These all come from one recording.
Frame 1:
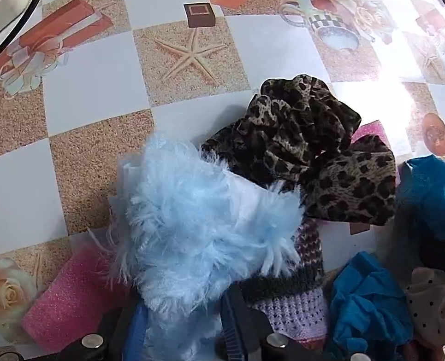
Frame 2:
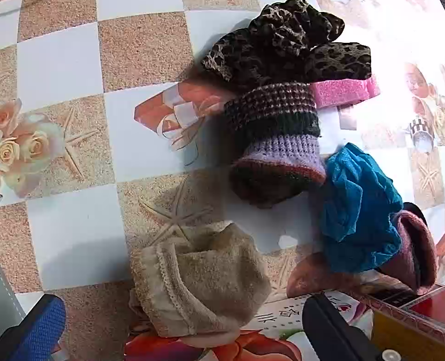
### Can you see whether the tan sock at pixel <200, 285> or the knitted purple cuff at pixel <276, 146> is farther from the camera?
the knitted purple cuff

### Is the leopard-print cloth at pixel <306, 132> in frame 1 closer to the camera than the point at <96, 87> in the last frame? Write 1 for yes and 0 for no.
1

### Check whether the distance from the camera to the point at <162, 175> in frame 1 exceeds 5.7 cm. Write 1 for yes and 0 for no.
1

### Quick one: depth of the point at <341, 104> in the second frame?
20.5 cm

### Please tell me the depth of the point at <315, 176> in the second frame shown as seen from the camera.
14.7 cm

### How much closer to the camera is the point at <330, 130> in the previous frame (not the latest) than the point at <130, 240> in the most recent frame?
4.6 cm

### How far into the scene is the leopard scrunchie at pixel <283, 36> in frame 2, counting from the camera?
16.5 cm

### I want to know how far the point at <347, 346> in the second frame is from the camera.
7.2 cm

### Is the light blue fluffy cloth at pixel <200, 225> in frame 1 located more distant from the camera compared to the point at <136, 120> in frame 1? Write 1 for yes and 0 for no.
0

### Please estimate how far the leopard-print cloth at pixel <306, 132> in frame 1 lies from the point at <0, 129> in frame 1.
18.4 cm

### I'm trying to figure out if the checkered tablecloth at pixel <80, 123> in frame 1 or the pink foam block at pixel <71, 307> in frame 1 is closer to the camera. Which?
the pink foam block

